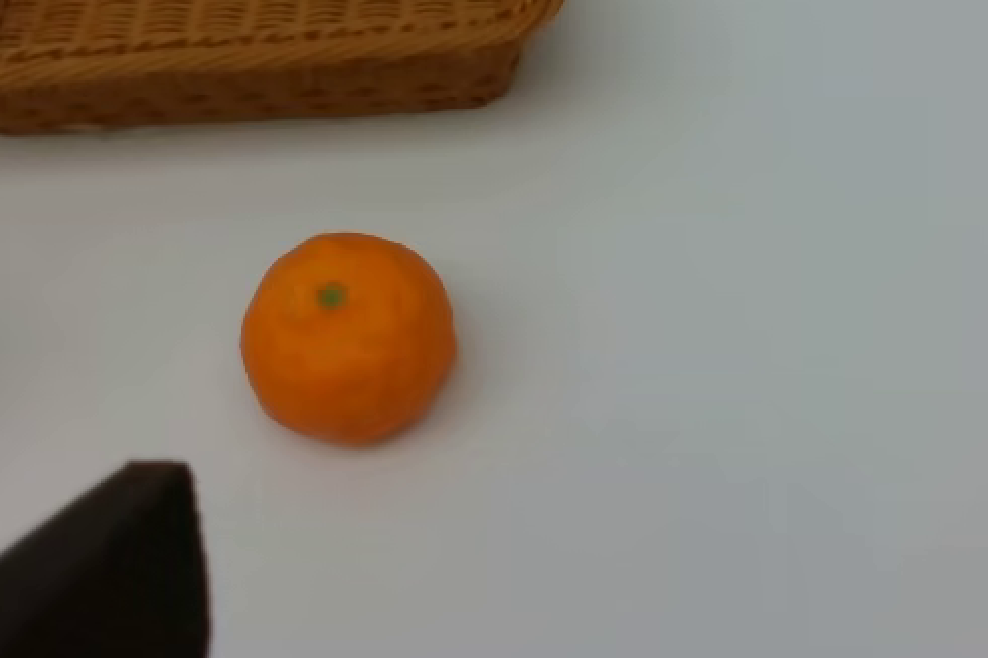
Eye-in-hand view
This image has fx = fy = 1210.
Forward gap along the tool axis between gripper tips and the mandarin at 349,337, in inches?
Approximately 10.4 in.
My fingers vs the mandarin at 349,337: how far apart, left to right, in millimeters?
93 mm to the left.
